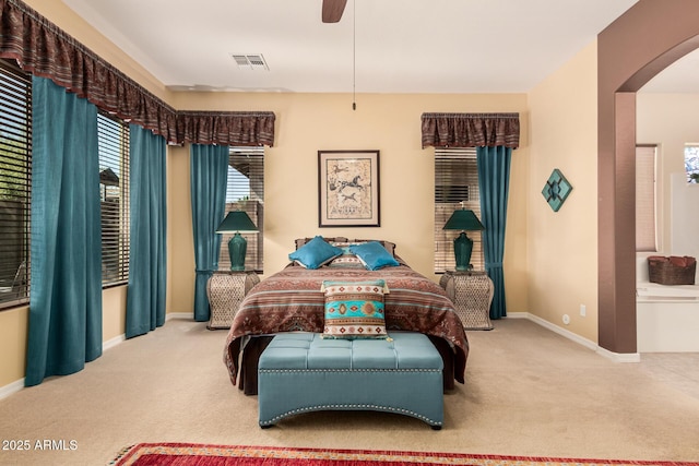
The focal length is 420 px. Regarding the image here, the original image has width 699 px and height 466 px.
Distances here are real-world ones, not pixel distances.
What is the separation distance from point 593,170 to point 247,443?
12.4 feet

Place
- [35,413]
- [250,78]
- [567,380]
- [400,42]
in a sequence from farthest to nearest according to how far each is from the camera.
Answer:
1. [250,78]
2. [400,42]
3. [567,380]
4. [35,413]

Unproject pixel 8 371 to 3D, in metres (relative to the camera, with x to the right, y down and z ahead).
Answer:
(-2.32, 0.94, 2.84)

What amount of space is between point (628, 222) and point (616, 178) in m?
0.40

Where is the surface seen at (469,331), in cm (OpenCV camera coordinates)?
(136, 112, 475)

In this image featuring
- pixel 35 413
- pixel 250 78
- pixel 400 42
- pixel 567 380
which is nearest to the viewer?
pixel 35 413

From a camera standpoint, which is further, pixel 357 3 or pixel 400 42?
pixel 400 42

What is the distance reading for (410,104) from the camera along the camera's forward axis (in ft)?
17.8

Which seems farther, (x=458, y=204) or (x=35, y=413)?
(x=458, y=204)

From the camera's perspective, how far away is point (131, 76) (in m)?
4.38

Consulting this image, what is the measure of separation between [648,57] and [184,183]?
16.4 ft

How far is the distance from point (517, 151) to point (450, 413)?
3.95 meters

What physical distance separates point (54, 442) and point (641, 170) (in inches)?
245

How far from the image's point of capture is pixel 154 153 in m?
4.80

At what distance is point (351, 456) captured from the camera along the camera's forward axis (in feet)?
6.72

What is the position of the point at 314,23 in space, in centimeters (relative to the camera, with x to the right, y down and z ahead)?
(-31, -185, 369)

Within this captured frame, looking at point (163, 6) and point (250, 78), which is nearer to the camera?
point (163, 6)

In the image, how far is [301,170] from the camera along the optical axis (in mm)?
5395

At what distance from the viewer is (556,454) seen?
2076 mm

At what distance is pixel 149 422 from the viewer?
2.41m

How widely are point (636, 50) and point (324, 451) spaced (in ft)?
12.4

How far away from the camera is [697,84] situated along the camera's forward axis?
4824mm

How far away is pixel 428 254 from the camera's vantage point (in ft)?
17.8
